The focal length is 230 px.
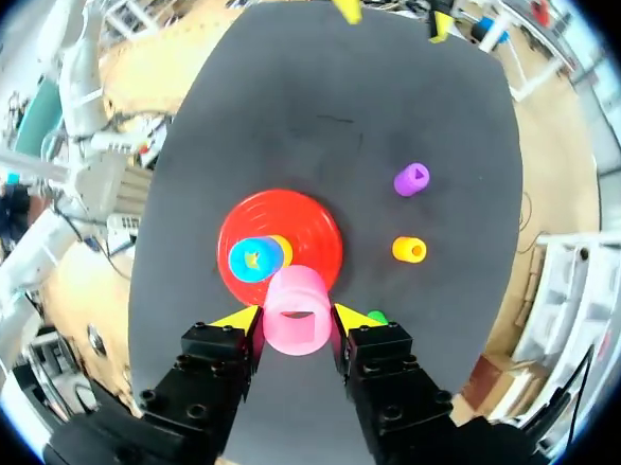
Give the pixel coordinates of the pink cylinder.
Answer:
[297, 311]

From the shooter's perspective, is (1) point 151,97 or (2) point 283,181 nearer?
(2) point 283,181

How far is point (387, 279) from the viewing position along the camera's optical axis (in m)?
0.29

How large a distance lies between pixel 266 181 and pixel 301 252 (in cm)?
11.8

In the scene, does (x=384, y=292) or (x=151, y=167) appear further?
(x=151, y=167)

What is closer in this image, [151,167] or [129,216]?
[129,216]

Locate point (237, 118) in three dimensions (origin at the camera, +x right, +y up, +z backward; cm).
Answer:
(-11.9, 18.9, -32.3)

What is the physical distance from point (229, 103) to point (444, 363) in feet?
1.91

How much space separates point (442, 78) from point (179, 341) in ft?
2.23

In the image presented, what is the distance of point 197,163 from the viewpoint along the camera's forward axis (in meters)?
0.33

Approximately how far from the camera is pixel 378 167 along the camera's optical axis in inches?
11.74

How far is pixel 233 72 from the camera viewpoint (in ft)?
1.08

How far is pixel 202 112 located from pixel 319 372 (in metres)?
0.48

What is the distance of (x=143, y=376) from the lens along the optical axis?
0.34 metres

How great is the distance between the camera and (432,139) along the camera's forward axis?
0.29 meters

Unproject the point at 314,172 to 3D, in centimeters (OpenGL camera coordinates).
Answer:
(0.5, 8.5, -30.8)

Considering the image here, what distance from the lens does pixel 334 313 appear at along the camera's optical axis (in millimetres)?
113

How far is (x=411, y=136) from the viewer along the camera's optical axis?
0.959ft
